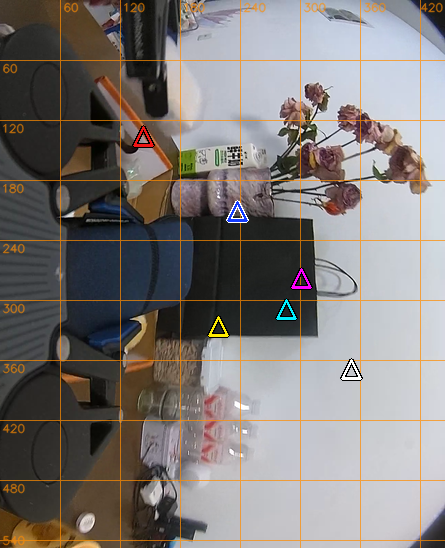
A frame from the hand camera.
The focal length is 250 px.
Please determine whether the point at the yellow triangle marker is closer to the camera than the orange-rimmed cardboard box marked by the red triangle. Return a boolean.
False
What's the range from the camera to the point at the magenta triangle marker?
Approx. 471 millimeters.
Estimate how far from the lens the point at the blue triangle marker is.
Approx. 568 millimeters.
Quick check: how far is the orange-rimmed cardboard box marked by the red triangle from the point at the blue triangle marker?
Approx. 295 millimeters.
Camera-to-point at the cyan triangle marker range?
Approx. 457 millimeters.
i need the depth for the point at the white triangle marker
Approx. 480 millimeters.
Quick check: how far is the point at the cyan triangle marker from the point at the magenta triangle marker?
Approx. 71 millimeters.
